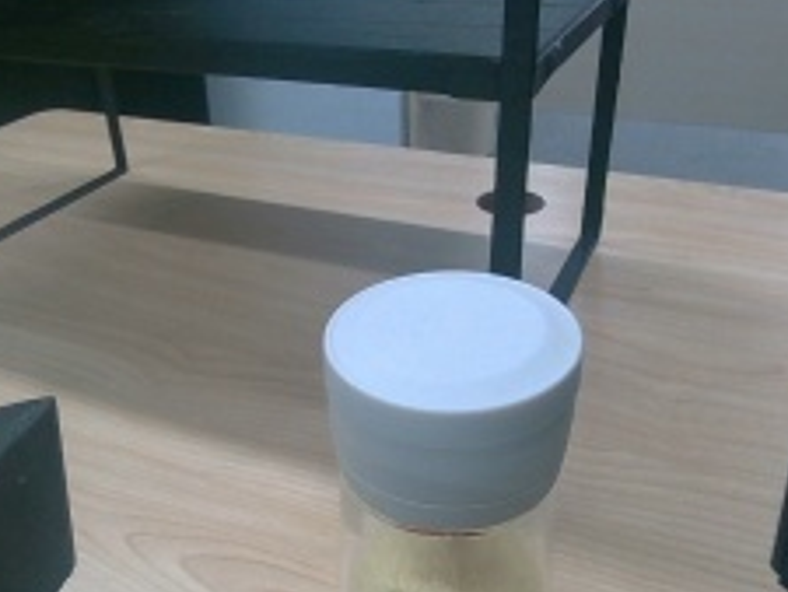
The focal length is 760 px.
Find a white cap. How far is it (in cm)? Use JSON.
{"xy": [450, 345], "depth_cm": 23.0}
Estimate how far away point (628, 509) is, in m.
0.380
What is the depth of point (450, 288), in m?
0.255
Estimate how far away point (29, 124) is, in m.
1.015
